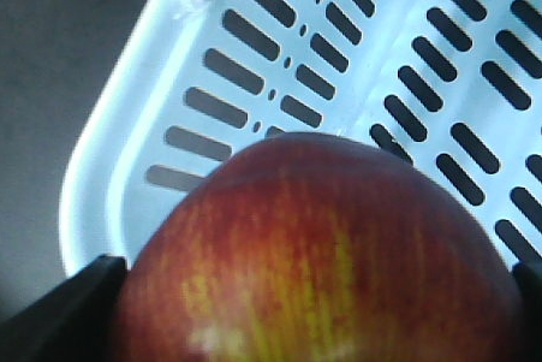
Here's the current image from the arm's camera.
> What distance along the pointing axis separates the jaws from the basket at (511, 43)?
7.6 in forward.
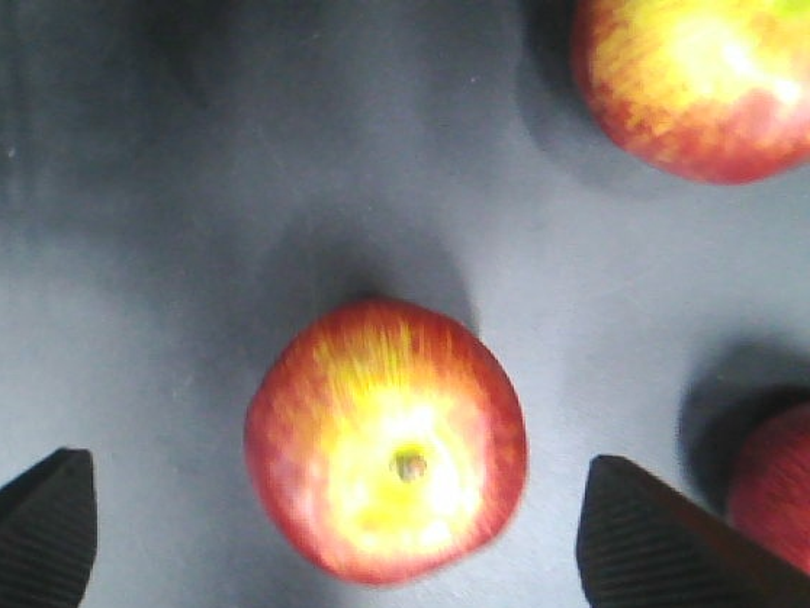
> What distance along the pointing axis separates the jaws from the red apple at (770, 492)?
3.0 in forward.
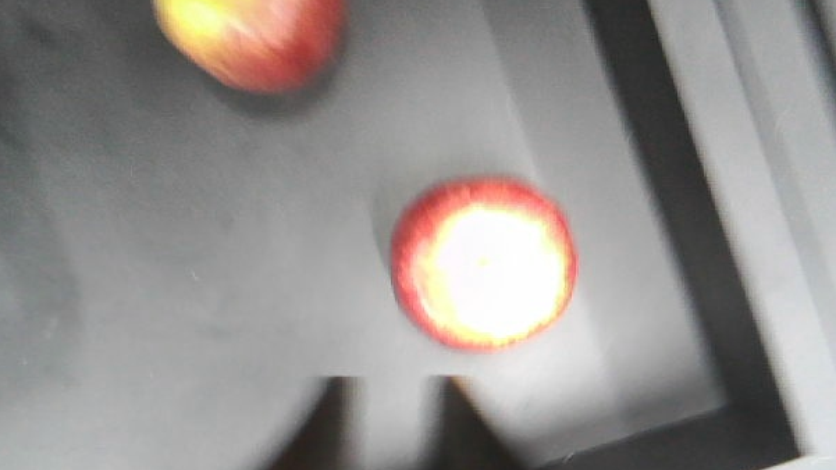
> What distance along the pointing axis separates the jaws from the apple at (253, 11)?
7.3 in forward.
